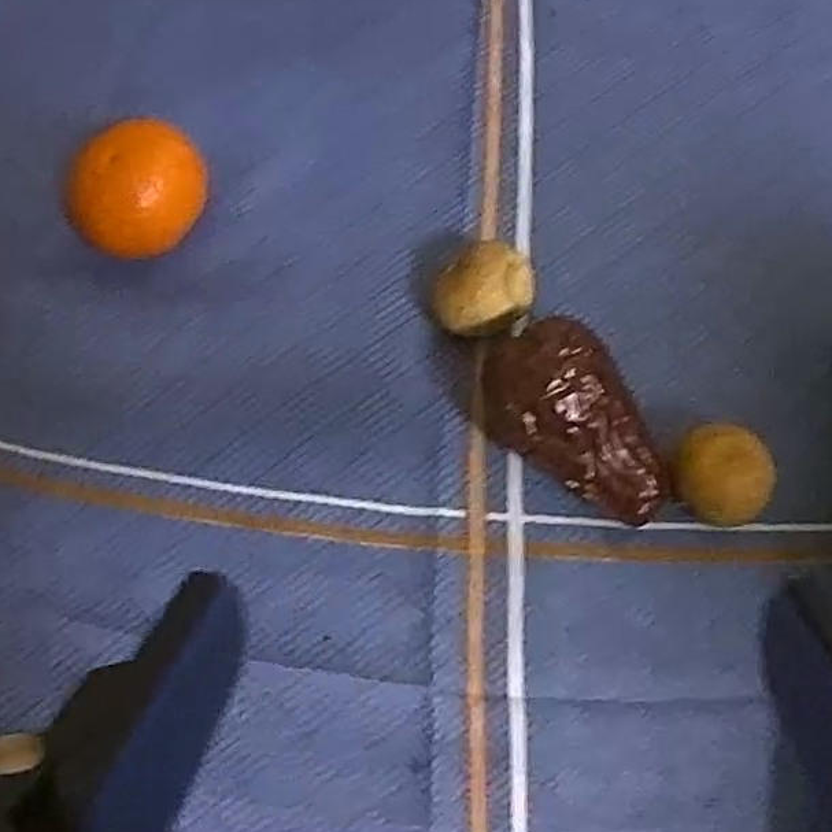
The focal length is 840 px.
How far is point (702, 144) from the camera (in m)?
0.251
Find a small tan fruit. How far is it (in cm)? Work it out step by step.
Pixel: (484, 291)
Endpoints: (445, 330), (522, 253)
Span in pixels = √((522 − 445)² + (330 − 253)²) = 109 px
True span ≈ 2.8 cm
Distance from the camera = focal length × true span / span in pixels = 840 × 2.8 / 109 = 21.6 cm
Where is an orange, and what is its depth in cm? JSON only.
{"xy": [135, 180], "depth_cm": 20.0}
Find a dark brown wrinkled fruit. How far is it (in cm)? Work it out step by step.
Pixel: (561, 409)
Endpoints: (517, 334), (610, 514)
Span in pixels = √((610 − 517)² + (514 − 334)²) = 203 px
True span ≈ 4.8 cm
Distance from the camera = focal length × true span / span in pixels = 840 × 4.8 / 203 = 19.9 cm
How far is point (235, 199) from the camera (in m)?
0.229
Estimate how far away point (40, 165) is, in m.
0.227
